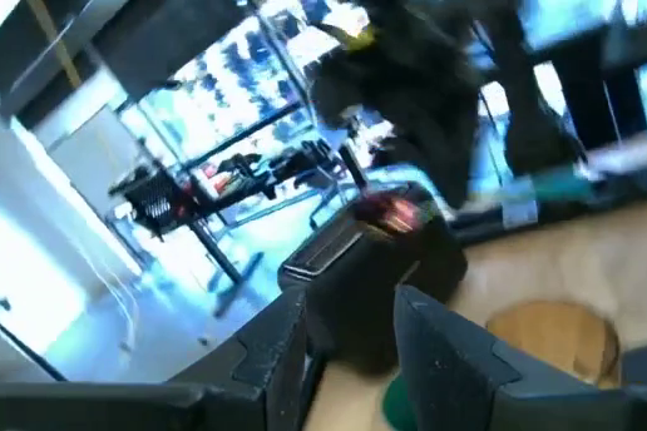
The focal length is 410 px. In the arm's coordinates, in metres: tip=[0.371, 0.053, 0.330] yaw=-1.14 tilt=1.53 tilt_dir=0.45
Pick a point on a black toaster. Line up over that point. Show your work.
Black toaster: pixel (370, 276)
Going straight down, the gripper lands: below the picture
Gap right in the picture ≈ -0.045 m
Gap up in the picture ≈ 0.352 m
Picture right, in the arm's axes = (cos(yaw), sin(yaw)) = (cos(-1.14), sin(-1.14)) = (0.418, -0.909)
Picture up, in the arm's axes = (-sin(yaw), cos(yaw)) = (0.909, 0.418)
Move = gap right × picture right + gap up × picture up = -0.045 × (0.418, -0.909) + 0.352 × (0.909, 0.418) = (0.301, 0.188) m
Target = tip + move = (0.371, 0.053) + (0.301, 0.188) = (0.672, 0.241) m
Length of the move = √(0.301² + 0.188²) = 0.355 m
Lined up before the move (within 0.02 m)? 0.355 ≥ 0.02, so no
